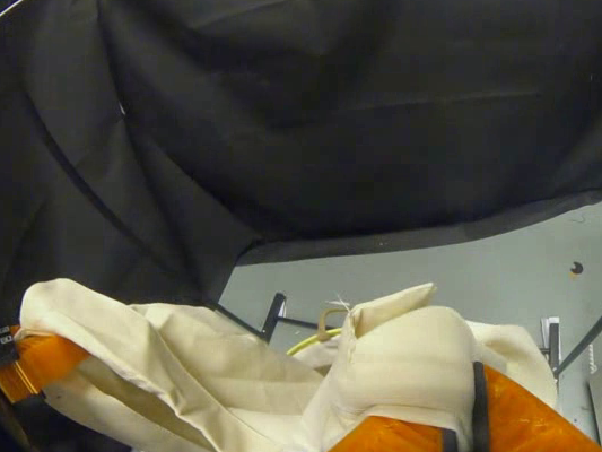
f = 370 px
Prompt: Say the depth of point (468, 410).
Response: roughly 9.5 cm

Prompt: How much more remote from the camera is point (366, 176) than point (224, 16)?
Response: roughly 29.9 cm

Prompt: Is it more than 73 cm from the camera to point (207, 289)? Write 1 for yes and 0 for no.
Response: 1

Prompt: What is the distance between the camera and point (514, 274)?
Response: roughly 92.9 cm

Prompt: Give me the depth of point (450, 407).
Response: roughly 9.7 cm

